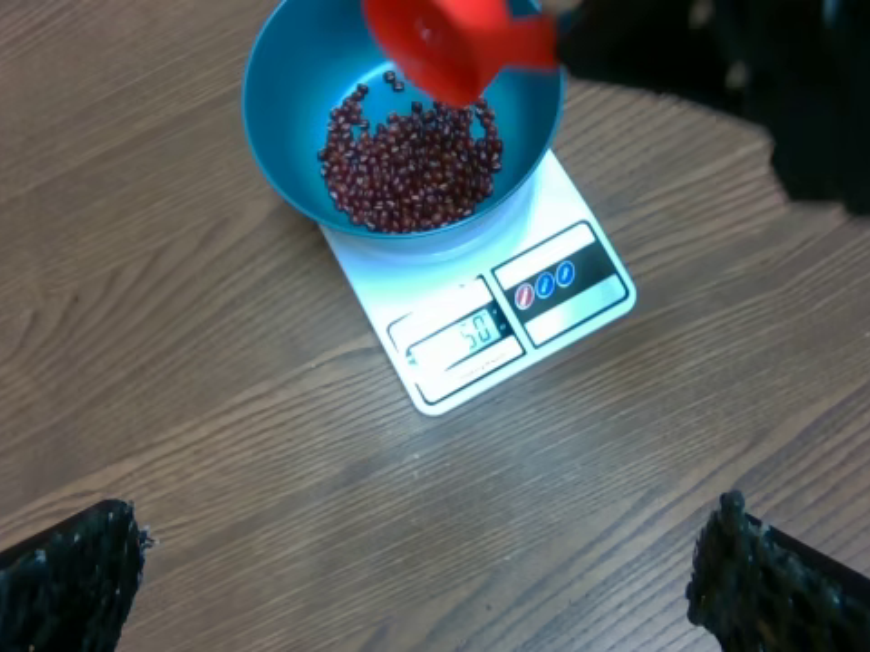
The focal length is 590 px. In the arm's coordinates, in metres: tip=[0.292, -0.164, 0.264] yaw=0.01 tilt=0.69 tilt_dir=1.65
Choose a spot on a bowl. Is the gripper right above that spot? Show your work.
Bowl: at (386, 96)
Spot straight below the gripper: (454, 485)
Offset right in the picture ≈ -0.041 m
Offset up in the picture ≈ 0.237 m
Picture right, in the arm's axes = (cos(yaw), sin(yaw)) = (cos(0.01), sin(0.01)) = (1.000, 0.010)
Picture up, in the arm's axes = (-sin(yaw), cos(yaw)) = (-0.010, 1.000)
Move = offset right × picture right + offset up × picture up = -0.041 × (1.000, 0.010) + 0.237 × (-0.010, 1.000) = (-0.043, 0.237) m
New position = tip + move = (0.292, -0.164) + (-0.043, 0.237) = (0.249, 0.073) m
Distance to move = √((-0.043)² + 0.237²) = 0.241 m
Lined up (within 0.02 m)? 0.241 ≥ 0.02, so no
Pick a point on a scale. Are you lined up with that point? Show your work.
Scale: at (481, 292)
Spot straight below the gripper: (454, 485)
Offset right in the picture ≈ 0.017 m
Offset up in the picture ≈ 0.116 m
Picture right, in the arm's axes = (cos(yaw), sin(yaw)) = (cos(0.01), sin(0.01)) = (1.000, 0.010)
Picture up, in the arm's axes = (-sin(yaw), cos(yaw)) = (-0.010, 1.000)
Move = offset right × picture right + offset up × picture up = 0.017 × (1.000, 0.010) + 0.116 × (-0.010, 1.000) = (0.016, 0.116) m
New position = tip + move = (0.292, -0.164) + (0.016, 0.116) = (0.308, -0.048) m
Distance to move = √(0.016² + 0.116²) = 0.117 m
Lined up (within 0.02 m)? 0.117 ≥ 0.02, so no
